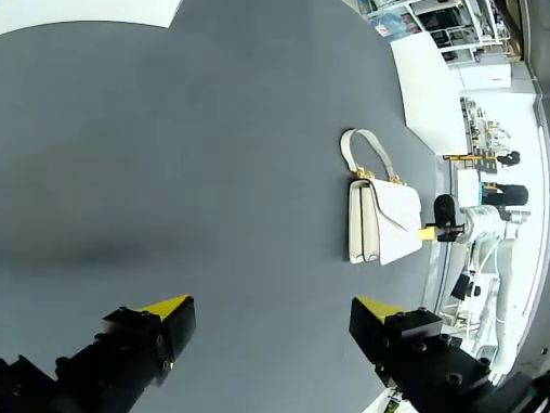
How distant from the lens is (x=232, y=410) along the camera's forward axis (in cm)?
23.9

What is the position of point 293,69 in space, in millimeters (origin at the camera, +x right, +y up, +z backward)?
(28, 200, -293)

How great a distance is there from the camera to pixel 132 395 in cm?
4.0

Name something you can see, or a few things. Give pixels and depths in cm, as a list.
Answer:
- bag (385, 221): 33.6 cm

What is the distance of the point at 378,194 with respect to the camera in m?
0.33

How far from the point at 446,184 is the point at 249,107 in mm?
1104

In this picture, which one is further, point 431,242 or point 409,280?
point 431,242

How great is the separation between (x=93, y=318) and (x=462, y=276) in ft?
12.36

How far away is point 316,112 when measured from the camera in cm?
32.0

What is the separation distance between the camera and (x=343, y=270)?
0.37m

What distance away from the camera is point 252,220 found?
0.26m

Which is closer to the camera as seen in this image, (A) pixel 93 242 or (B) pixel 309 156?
(A) pixel 93 242

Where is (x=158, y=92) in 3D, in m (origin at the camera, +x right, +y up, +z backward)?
(-0.116, 0.116, -0.189)

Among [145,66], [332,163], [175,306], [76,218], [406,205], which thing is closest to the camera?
[175,306]

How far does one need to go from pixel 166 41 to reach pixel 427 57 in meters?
0.67

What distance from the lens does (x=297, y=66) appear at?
0.30 m

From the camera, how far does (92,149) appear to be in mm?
155

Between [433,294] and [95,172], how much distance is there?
1.26m
